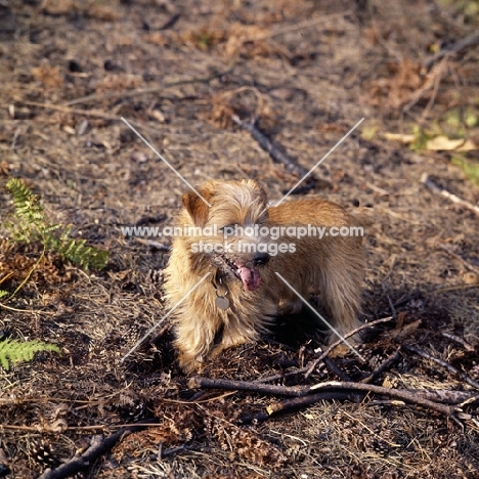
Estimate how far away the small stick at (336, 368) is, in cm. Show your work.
Endpoints: (324, 359), (347, 381)
Real span ≈ 23.1 cm
Span in the image = sqrt((347 - 324)^2 + (381 - 359)^2) = 32 px
Focal length ≈ 620 px
Distance from the camera = focal length * real span / span in the image = 620 * 23.1 / 32 = 447.6 cm
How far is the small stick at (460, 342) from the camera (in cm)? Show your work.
Endpoints: (442, 331), (473, 350)
Real span ≈ 29.9 cm
Span in the image = sqrt((473 - 442)^2 + (350 - 331)^2) = 36 px
Distance from the camera = focal length * real span / span in the image = 620 * 29.9 / 36 = 514.9 cm
